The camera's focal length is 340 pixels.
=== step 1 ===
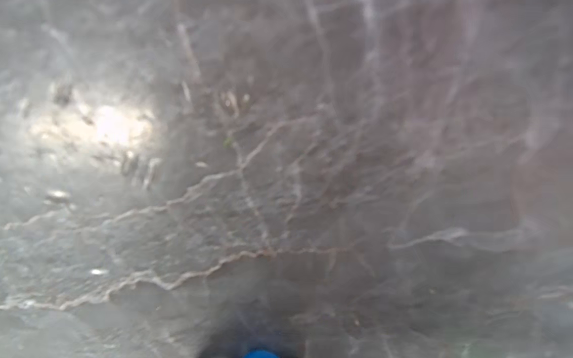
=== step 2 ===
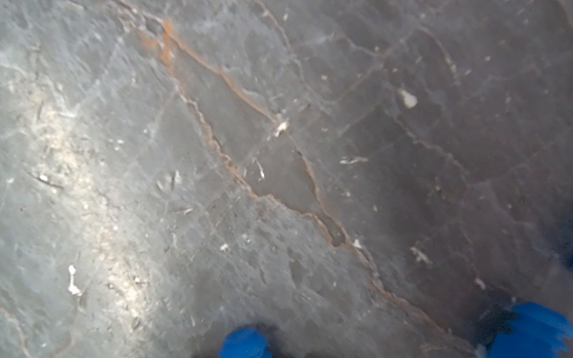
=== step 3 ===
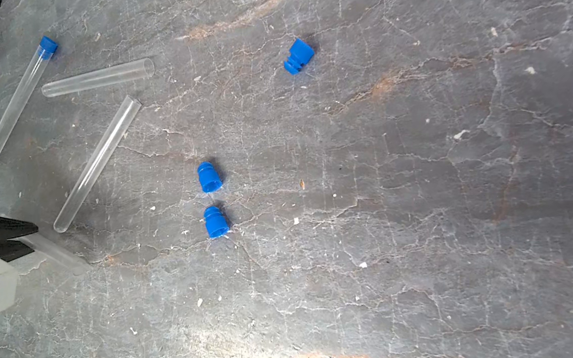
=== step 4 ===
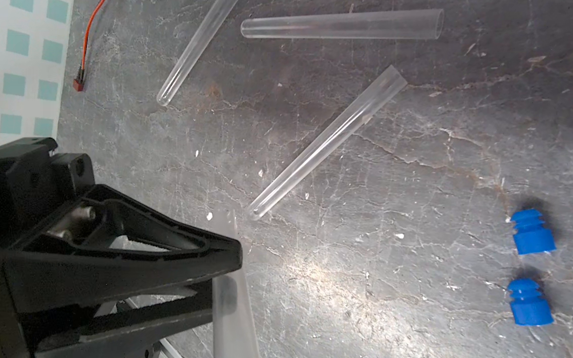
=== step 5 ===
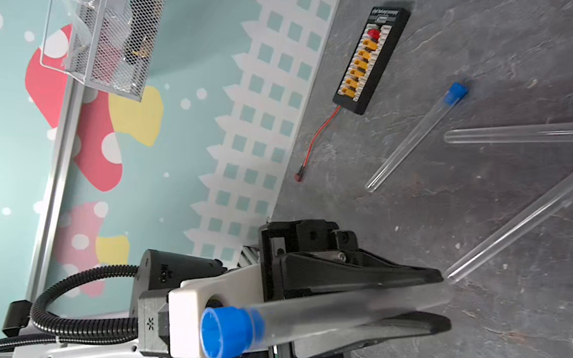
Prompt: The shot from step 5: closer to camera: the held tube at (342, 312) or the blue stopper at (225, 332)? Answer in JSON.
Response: {"value": "blue stopper"}

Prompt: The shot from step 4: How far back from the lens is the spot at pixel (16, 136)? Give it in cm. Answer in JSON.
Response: {"value_cm": 51.8}

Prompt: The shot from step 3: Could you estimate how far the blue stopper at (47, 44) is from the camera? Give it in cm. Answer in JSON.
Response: {"value_cm": 35.5}

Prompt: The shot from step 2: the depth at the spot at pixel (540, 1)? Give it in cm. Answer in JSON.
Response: {"value_cm": 10.2}

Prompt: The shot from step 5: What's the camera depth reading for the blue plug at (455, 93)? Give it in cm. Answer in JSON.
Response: {"value_cm": 41.3}

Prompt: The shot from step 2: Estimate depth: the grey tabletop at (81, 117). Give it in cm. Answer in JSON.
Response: {"value_cm": 8.6}

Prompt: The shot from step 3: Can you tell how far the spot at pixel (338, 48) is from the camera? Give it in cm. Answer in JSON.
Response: {"value_cm": 25.8}

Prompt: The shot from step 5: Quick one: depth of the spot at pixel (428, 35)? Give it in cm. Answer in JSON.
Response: {"value_cm": 48.2}

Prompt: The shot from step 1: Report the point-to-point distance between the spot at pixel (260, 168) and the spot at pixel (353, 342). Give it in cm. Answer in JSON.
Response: {"value_cm": 5.3}

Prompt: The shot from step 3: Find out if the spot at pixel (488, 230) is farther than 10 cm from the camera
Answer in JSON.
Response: {"value": true}

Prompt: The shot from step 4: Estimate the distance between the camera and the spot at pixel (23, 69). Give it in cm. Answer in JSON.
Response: {"value_cm": 49.7}

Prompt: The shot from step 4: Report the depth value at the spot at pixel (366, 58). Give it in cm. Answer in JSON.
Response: {"value_cm": 24.7}

